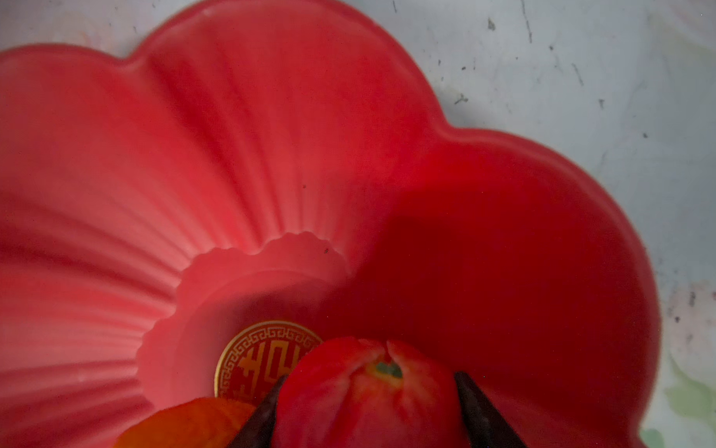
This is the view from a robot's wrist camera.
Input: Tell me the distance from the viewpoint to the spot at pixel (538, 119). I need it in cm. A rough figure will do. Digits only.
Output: 11
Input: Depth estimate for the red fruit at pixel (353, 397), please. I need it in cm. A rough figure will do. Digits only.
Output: 7
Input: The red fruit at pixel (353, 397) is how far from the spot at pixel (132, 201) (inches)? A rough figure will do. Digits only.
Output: 4
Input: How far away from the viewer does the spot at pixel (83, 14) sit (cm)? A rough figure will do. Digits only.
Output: 13
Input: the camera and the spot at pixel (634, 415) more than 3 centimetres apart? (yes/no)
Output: Yes
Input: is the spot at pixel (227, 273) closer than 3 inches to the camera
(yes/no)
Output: No
